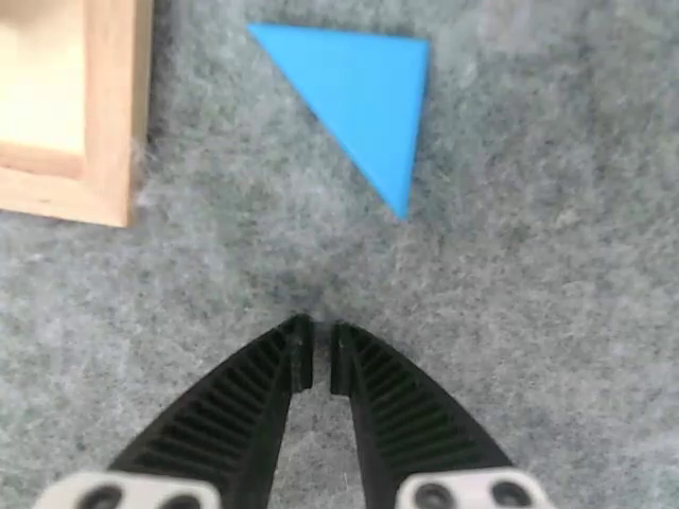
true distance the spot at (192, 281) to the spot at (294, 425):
2 inches
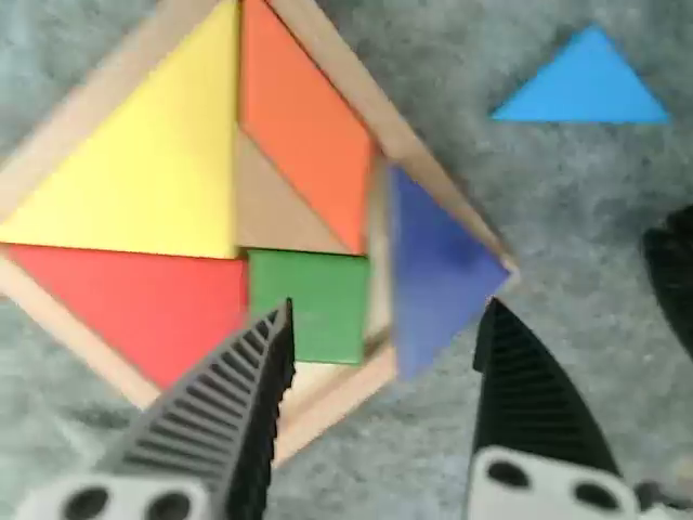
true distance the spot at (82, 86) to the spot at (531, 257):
5 inches
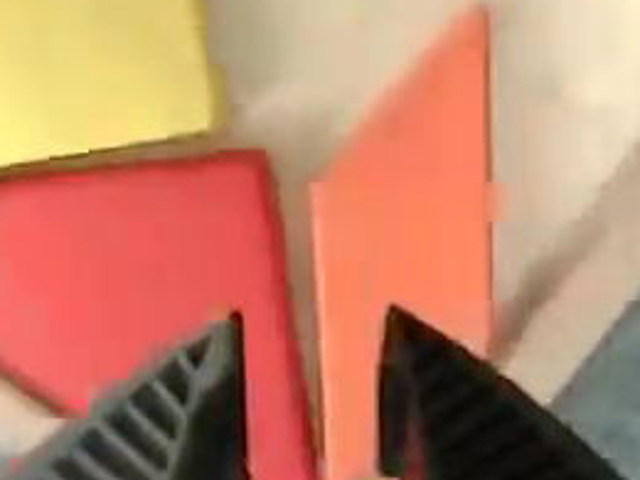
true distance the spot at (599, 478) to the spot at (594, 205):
3 inches
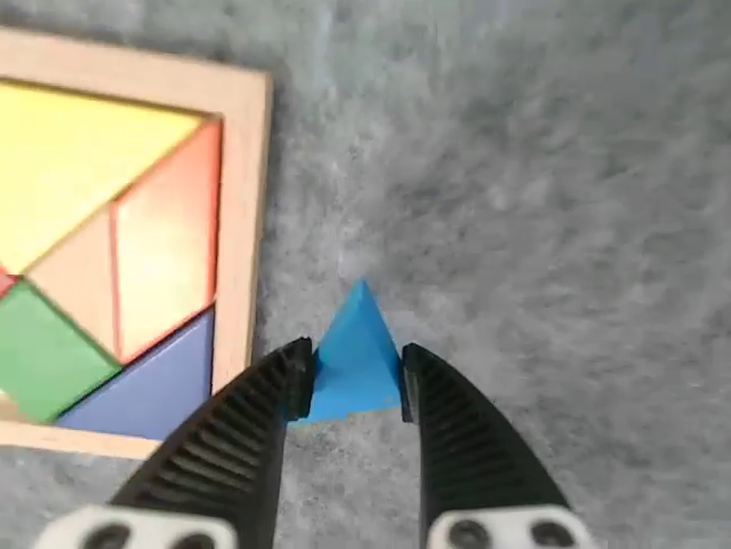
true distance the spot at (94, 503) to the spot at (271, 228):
5 inches
